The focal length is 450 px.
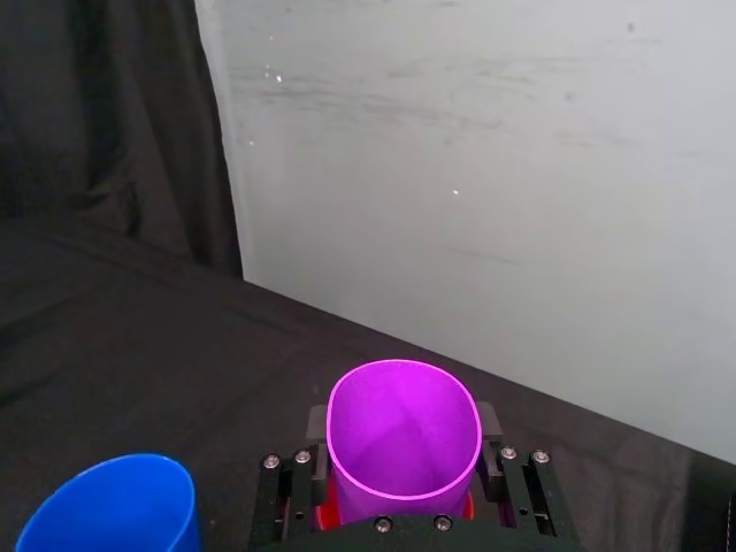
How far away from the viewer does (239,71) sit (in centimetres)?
75.9

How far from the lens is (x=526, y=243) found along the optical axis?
2.012 ft

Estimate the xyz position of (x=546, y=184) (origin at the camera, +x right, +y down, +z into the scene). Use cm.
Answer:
(21.9, -12.4, 56.6)

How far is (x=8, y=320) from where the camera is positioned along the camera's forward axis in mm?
450

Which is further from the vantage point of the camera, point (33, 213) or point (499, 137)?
point (33, 213)

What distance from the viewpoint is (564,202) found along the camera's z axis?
1.849 feet

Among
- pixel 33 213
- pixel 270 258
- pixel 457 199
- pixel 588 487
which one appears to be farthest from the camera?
pixel 270 258

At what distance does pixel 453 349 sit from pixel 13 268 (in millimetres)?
626

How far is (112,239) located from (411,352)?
18.26 inches

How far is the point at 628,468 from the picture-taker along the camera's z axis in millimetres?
291

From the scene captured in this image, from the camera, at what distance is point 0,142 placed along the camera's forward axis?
0.649 m

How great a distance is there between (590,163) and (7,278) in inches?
27.42

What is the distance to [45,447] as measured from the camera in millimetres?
311

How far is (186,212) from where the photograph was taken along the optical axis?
842 millimetres

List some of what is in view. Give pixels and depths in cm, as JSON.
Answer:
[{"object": "dark curtain", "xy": [105, 138], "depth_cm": 73.4}]

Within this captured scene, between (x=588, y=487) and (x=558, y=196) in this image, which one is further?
(x=558, y=196)

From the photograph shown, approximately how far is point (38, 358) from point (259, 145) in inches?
20.54

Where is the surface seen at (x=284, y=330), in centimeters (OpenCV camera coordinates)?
(-8.3, 4.5, 42.8)
